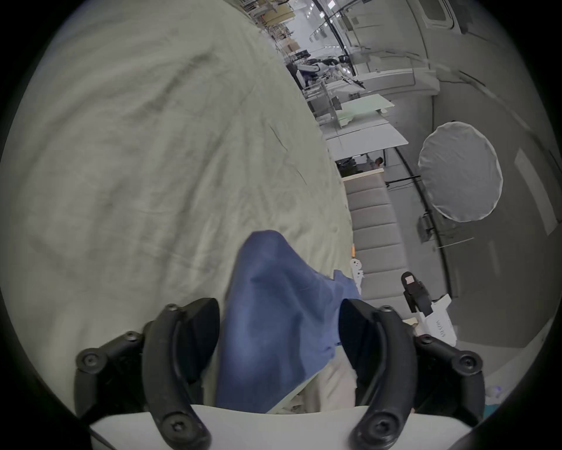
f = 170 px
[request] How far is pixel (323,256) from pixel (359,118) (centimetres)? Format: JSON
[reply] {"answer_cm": 433.2}
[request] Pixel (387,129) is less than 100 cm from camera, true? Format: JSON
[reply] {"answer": false}
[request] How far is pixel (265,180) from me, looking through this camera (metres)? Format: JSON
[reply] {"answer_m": 0.182}
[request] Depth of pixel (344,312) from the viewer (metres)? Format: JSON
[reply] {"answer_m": 0.099}
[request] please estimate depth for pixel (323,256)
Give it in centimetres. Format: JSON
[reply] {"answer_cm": 34.6}
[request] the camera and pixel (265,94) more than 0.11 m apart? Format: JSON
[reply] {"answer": true}
